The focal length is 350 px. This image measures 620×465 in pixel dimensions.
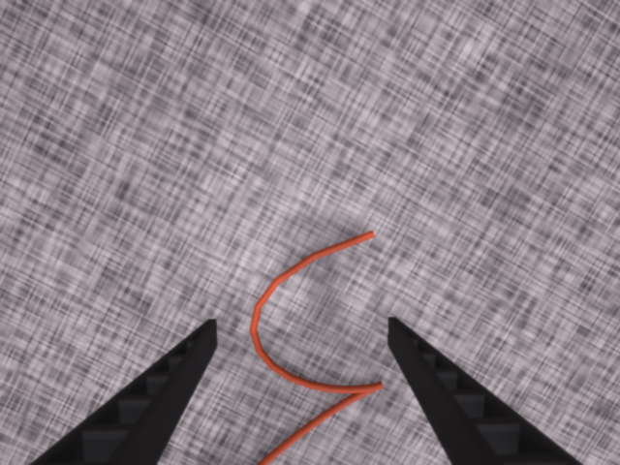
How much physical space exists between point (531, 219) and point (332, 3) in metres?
0.173

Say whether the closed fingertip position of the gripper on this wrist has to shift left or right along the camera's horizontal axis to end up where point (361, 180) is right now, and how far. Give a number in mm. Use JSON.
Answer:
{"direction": "right", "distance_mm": 34}

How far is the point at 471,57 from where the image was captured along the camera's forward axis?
203mm

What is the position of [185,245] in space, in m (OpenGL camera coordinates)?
(-0.075, -0.008, -0.209)

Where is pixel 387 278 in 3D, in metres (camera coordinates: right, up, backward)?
(0.048, -0.028, -0.214)

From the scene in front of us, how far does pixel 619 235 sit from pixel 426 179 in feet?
0.412

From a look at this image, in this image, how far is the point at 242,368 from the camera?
21.7 centimetres

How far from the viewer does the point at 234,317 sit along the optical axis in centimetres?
21.3

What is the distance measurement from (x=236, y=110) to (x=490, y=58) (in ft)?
0.495

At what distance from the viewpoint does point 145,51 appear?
198mm

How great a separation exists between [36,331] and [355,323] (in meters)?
0.194

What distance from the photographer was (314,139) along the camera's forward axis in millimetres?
205

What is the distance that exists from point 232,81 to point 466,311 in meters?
0.197

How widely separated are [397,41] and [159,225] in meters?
0.176

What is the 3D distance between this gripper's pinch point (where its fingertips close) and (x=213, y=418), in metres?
0.106

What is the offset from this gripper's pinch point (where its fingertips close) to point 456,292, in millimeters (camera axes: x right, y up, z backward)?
(94, 10, -52)

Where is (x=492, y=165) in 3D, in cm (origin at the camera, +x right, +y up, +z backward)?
(10.9, 4.0, -20.9)

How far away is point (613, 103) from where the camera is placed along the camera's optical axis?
0.679 feet

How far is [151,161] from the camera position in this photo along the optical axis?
20.4 cm

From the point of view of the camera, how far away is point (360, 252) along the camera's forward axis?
0.212m

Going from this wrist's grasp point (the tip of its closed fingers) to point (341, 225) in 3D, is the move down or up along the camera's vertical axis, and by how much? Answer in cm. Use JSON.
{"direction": "up", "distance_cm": 5.1}

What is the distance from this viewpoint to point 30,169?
20.2cm
